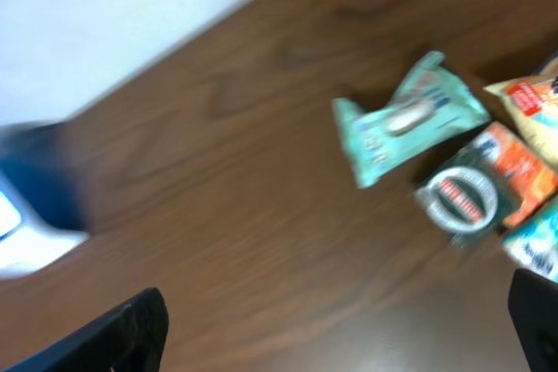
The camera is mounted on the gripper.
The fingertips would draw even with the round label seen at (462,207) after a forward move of 17.6 cm.
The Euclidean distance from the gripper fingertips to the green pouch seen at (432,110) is 23.2 cm.
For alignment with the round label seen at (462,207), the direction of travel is right.
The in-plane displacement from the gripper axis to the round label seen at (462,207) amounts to 11.2 cm to the right and 6.3 cm down.
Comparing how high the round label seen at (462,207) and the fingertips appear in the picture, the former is higher.
